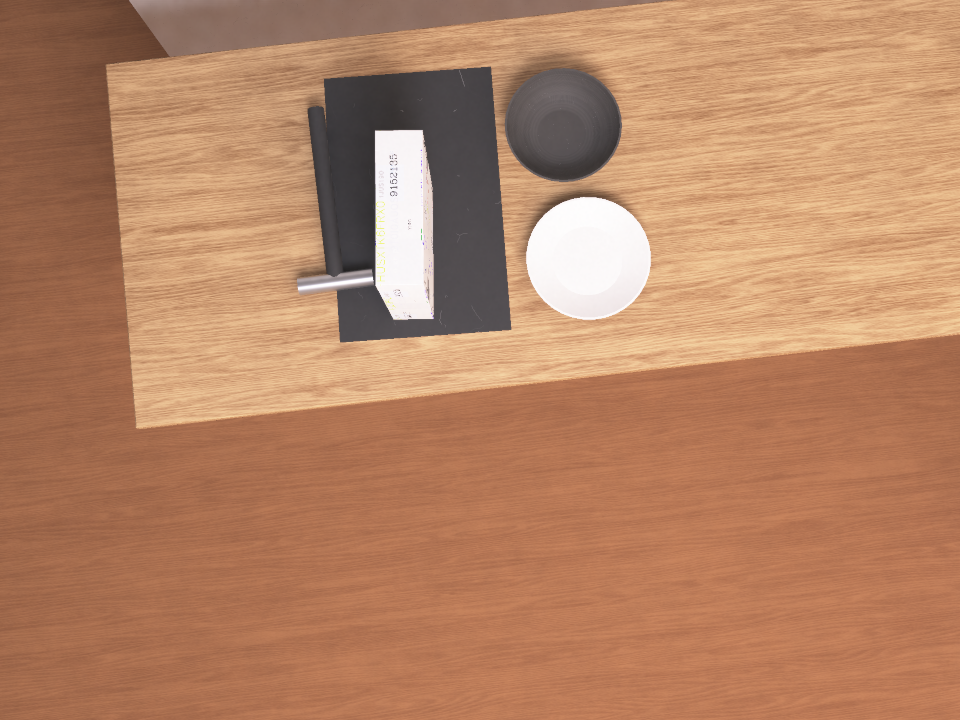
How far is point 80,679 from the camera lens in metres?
2.529

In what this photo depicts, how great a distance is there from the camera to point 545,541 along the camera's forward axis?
255.6cm

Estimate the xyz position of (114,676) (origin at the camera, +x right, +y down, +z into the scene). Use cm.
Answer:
(-76.9, 66.6, 253.0)

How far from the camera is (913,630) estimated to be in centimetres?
253.2

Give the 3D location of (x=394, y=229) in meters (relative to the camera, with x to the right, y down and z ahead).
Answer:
(-0.106, -0.161, 1.484)

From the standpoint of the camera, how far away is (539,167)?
1775 millimetres

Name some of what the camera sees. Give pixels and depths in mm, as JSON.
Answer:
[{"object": "box", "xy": [404, 224], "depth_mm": 1485}, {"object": "hammer", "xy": [328, 220], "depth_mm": 1758}]

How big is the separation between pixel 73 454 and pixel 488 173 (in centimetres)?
128.1

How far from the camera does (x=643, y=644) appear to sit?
2532 millimetres

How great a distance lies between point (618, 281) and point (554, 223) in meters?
0.127

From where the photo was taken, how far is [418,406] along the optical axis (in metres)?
2.590

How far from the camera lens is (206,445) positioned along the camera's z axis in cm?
258.3

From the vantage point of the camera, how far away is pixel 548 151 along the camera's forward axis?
179.2 cm

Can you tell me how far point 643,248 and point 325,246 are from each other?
46.5 cm

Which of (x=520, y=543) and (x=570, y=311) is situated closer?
(x=570, y=311)

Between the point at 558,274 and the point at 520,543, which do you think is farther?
the point at 520,543

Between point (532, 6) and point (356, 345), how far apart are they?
866mm
